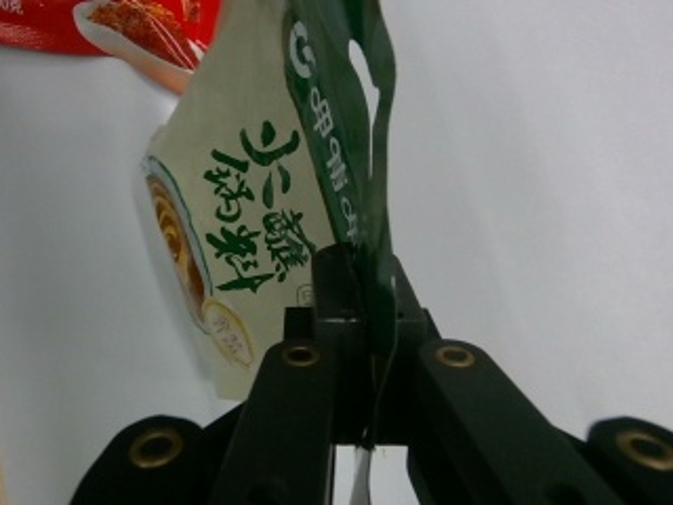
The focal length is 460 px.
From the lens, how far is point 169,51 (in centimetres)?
22.1

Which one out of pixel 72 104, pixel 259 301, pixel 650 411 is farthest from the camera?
pixel 650 411

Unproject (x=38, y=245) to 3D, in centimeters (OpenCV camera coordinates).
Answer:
(-13.9, -0.3, 20.4)

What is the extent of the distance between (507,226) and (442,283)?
5.5 centimetres

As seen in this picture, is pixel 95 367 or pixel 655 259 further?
pixel 655 259

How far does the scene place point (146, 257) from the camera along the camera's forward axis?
21.5cm

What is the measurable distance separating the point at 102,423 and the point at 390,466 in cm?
13.6

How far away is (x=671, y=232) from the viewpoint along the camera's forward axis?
0.971 feet

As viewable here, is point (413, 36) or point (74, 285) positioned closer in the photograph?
point (74, 285)

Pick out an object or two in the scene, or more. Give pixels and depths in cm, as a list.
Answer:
- red packet (66,24): 21.5 cm

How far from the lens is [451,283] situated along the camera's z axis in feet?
0.827

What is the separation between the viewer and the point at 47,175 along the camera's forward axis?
21.1 cm

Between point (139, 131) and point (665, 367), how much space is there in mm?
322

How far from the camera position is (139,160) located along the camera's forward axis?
0.732 ft

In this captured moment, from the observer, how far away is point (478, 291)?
0.837ft

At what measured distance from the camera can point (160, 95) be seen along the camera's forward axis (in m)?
0.232

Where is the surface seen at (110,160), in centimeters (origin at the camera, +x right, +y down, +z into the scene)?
(-11.2, -4.5, 22.0)

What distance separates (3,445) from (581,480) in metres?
0.224
